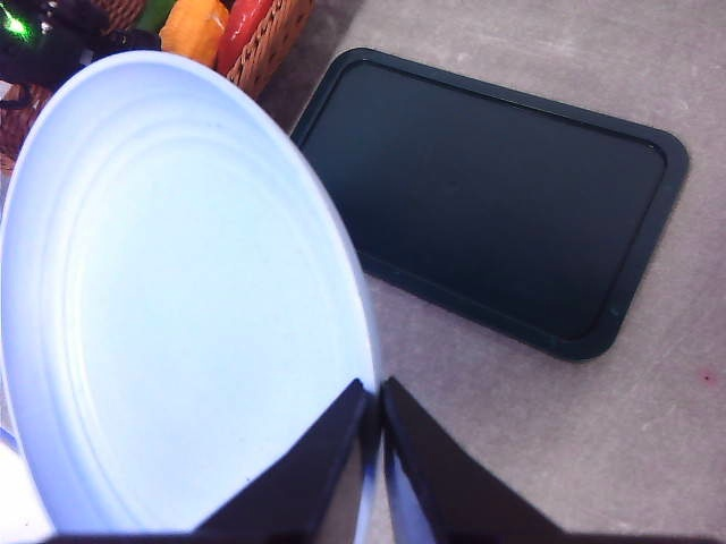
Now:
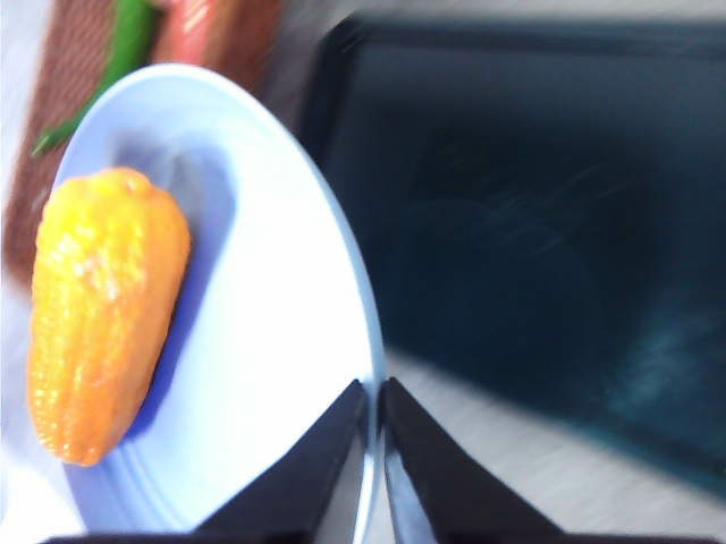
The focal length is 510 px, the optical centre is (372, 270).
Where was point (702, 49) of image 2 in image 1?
[586, 123]
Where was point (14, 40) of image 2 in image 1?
out of view
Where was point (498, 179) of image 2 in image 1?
[460, 168]
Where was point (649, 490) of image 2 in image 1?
[522, 357]
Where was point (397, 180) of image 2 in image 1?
[390, 155]
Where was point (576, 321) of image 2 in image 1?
[495, 256]
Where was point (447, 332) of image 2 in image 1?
[409, 256]
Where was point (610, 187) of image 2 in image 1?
[526, 184]
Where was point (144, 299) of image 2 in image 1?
hidden
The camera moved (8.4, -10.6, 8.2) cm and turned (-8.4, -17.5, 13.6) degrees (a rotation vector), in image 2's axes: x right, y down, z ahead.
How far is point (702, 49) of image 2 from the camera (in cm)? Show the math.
In image 1: (586, 123)
Lens distortion: small
Corrected for the turn = (586, 123) rotated by (8.4, 17.5, -13.6) degrees = (761, -85)
Disparity in y = -85 - 49 = -134 px
Pixels from centre = -85 - 270 = -355 px
Depth = (focal length × move down - pixels from centre × move ahead) / disparity = (510 × (-10.6) - (-355) × 8.2) / (-134) = (-5406 - (-2911)) / (-134) = -2495 / (-134) = 18.6 cm
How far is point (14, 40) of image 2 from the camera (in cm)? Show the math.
In image 1: out of view, so can't triangulate
Depth ≈ 54.1 cm
